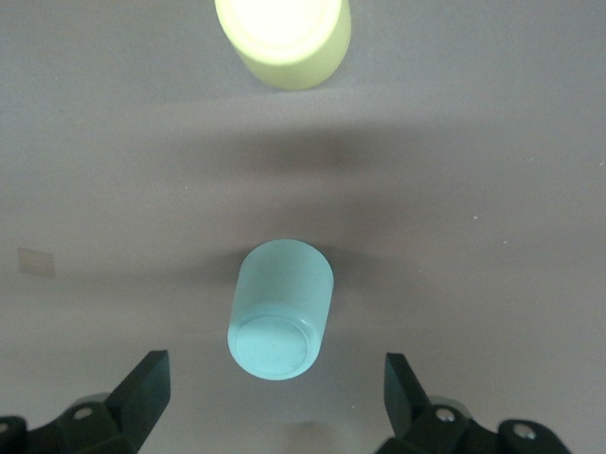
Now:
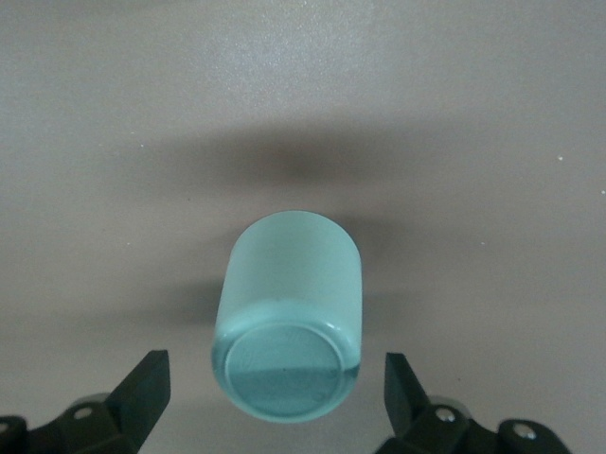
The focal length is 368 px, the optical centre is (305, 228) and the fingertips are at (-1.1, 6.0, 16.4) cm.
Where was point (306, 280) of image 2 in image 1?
[291, 292]
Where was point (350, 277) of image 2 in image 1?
[322, 291]
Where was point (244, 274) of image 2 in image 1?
[251, 284]
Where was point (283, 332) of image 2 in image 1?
[273, 322]
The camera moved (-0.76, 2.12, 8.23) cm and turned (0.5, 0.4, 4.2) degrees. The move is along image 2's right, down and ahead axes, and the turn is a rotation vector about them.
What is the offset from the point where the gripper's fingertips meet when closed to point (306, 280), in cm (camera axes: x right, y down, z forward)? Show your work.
Same point in image 1: (291, 292)
Lens distortion: small
Corrected for the turn = (291, 292) rotated by (-0.5, -0.4, -4.2) degrees = (293, 296)
Parallax in y = 296 - 280 = 16 px
Pixels from centre = 296 - 228 = 68 px
Depth = (focal length * move down - pixels from centre * move ahead) / parallax = (368 * 2.12 - 68 * 8.23) / 16 = (780.16 - 559.64) / 16 = 220.52 / 16 = 13.8 cm
Right of the camera = (x - centre x) * depth / focal length = (306 - 305) * 13.8 / 368 = 0.0 cm
Down from the camera = (y - centre y) * depth / focal length = (280 - 228) * 13.8 / 368 = 1.9 cm
From the fingertips = (right, down, depth) - fingertips = (0.0, 1.9, 13.8) - (-1.1, 6.0, 16.4) = (1.1, -4.1, -2.6) cm
If I closed now, would that point be between the fingertips? no
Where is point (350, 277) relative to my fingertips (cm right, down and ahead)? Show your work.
Same point in image 1: (322, 291)
Lens distortion: small
Corrected for the turn = (322, 291) rotated by (-0.5, -0.4, -4.2) degrees = (324, 293)
Parallax in x = 324 - 350 = -26 px
Pixels from centre = 324 - 305 = 19 px
Depth = (focal length * move right - pixels from centre * move ahead) / parallax = (368 * (-0.76) - 19 * 8.23) / (-26) = (-279.68 - 156.37) / (-26) = -436.05 / (-26) = 16.8 cm
Right of the camera = (x - centre x) * depth / focal length = (350 - 305) * 16.8 / 368 = 2.1 cm
Down from the camera = (y - centre y) * depth / focal length = (277 - 228) * 16.8 / 368 = 2.2 cm
From the fingertips = (right, down, depth) - fingertips = (2.1, 2.2, 16.8) - (-1.1, 6.0, 16.4) = (3.2, -3.8, 0.4) cm
If I closed now, would that point be between the fingertips? no
